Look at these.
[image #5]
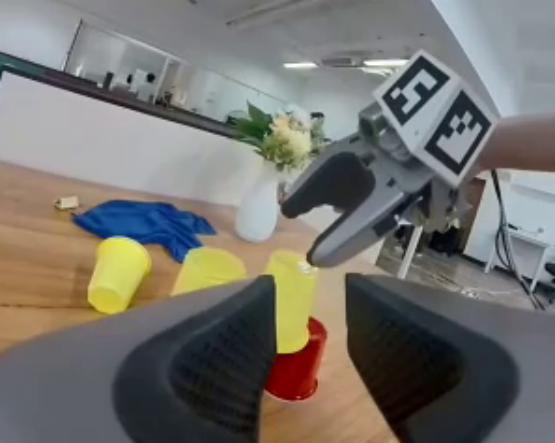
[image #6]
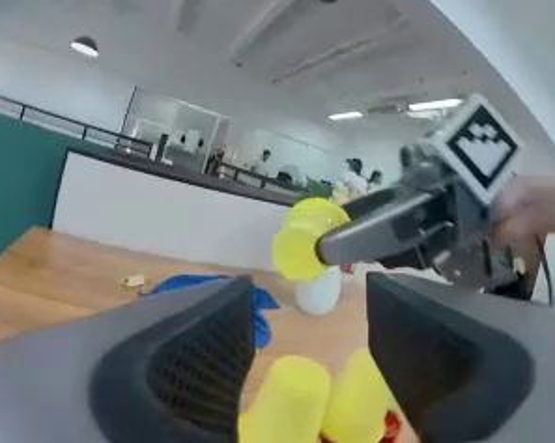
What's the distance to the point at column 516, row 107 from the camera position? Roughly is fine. 69 inches.
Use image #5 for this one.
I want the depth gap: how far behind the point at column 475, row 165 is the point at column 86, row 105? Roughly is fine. 14 inches.
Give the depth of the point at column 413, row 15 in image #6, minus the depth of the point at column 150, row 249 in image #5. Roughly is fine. 25 inches.
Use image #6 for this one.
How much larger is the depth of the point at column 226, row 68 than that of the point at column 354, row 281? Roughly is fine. 164 inches.
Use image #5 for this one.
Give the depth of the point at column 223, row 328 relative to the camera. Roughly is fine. 3 inches.
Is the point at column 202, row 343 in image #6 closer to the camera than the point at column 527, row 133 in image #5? Yes.
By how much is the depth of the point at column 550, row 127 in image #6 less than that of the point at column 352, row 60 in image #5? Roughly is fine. 94 inches.
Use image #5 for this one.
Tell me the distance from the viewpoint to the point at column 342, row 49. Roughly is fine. 179 inches.
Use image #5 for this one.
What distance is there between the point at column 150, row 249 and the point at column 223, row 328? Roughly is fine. 19 inches.
